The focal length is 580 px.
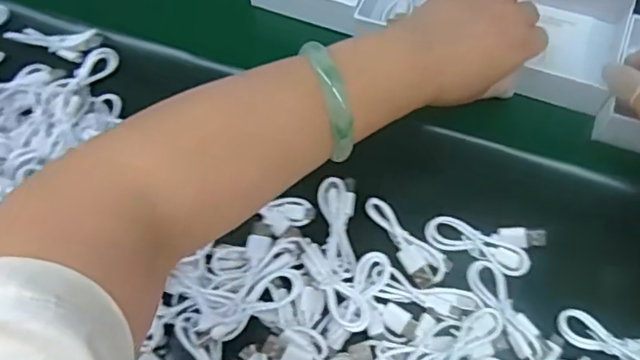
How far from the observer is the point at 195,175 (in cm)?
25.5

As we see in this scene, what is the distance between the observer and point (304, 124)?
1.013ft

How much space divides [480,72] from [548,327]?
0.557 ft

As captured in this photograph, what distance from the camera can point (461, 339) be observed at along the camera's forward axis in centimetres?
34.9

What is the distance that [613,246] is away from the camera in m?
0.459

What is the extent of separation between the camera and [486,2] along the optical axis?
39.1 cm

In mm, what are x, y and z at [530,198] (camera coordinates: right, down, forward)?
(177, 16, 486)

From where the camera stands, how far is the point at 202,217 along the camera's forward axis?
269mm

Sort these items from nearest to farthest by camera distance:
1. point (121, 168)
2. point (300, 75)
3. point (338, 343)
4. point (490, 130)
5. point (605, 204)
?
1. point (121, 168)
2. point (300, 75)
3. point (338, 343)
4. point (605, 204)
5. point (490, 130)

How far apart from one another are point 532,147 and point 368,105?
0.724ft

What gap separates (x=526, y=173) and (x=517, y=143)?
1.32 inches

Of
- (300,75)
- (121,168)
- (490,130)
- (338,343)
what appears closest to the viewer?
(121,168)

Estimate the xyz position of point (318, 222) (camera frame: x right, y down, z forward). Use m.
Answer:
(-0.001, 0.030, 0.407)

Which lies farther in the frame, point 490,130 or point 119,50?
point 490,130

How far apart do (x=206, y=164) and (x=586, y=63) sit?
1.134 feet

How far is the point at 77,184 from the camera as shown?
234 millimetres

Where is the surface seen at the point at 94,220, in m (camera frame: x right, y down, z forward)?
(-0.090, 0.016, 0.229)

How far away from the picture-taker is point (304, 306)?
0.368 metres

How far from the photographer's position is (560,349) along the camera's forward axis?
14.10 inches

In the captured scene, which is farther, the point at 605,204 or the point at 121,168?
the point at 605,204

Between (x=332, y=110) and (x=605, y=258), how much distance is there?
286 mm

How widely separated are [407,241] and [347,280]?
5.0 cm
